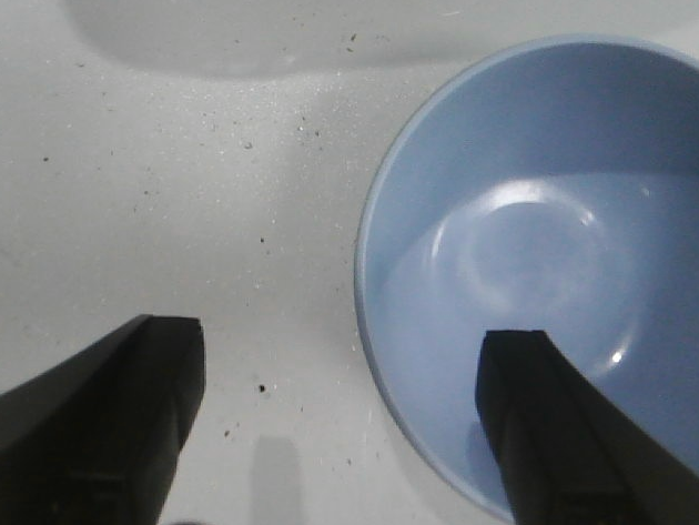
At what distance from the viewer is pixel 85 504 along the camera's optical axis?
7.3 centimetres

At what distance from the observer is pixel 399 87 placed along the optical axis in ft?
0.695

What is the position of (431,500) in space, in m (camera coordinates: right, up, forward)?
(0.030, -0.087, 0.206)

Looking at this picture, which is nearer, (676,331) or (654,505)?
(654,505)

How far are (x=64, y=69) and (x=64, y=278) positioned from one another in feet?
0.263

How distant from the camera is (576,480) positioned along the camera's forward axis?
73mm

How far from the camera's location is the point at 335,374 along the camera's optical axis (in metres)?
0.206

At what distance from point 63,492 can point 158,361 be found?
1.08 inches

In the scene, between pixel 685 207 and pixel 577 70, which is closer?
pixel 577 70

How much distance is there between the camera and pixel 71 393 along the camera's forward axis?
0.263ft

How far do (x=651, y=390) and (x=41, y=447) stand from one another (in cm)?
18.5

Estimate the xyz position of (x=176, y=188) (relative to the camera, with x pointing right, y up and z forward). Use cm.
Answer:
(-6.6, 2.8, 20.7)

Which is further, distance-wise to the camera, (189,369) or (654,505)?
(189,369)

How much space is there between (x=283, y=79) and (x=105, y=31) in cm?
7.1

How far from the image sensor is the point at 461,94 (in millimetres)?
160

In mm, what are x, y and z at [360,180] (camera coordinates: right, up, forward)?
(4, 32, 209)

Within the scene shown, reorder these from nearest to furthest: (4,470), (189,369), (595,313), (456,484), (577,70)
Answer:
(4,470), (189,369), (456,484), (577,70), (595,313)

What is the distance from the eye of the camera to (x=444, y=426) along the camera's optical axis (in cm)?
16.3

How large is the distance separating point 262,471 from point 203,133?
12.8cm

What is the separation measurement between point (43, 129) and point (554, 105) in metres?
0.186

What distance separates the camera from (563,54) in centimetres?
16.0

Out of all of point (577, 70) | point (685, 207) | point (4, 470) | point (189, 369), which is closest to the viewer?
point (4, 470)

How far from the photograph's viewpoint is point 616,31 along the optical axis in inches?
8.48
